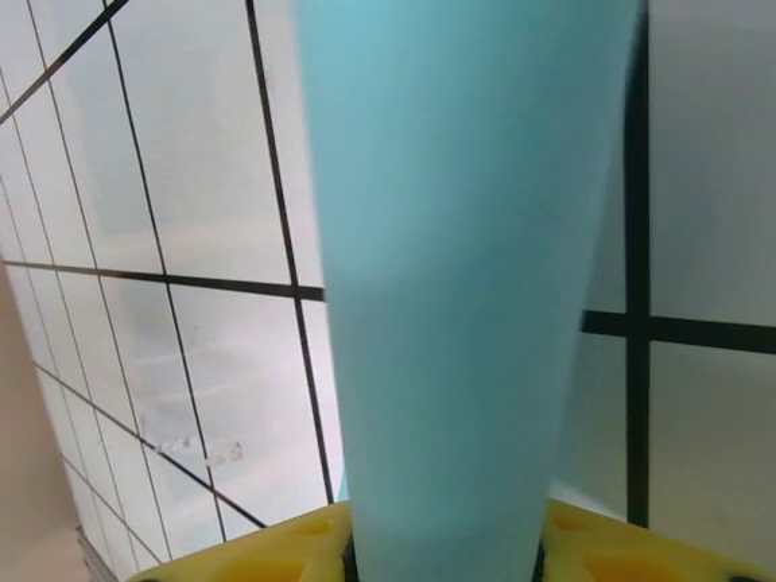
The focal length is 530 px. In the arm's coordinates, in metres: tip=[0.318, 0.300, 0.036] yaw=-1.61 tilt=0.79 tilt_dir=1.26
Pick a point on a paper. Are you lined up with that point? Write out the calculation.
Paper: at (458, 270)
Going straight down, the gripper lands at: (523, 471)
Offset right in the image ~ 0.026 m (measured in the arm's xy plane; from this camera angle, the point appears left of the landing spot)
Offset up in the image ~ 0.051 m
Image right, in the arm's axes = (cos(yaw), sin(yaw)) = (cos(-1.61), sin(-1.61)) = (-0.039, -0.999)
Image up, in the arm's axes = (-sin(yaw), cos(yaw)) = (0.999, -0.039)
Move = offset right * image right + offset up * image up = 0.026 * (-0.039, -0.999) + 0.051 * (0.999, -0.039) = (0.050, -0.028) m
New position = tip + move = (0.318, 0.300) + (0.050, -0.028) = (0.368, 0.272) m
Distance to move = sqrt(0.050**2 + (-0.028)**2) = 0.057 m
Lined up (within 0.02 m)? 0.057 >= 0.02, so no
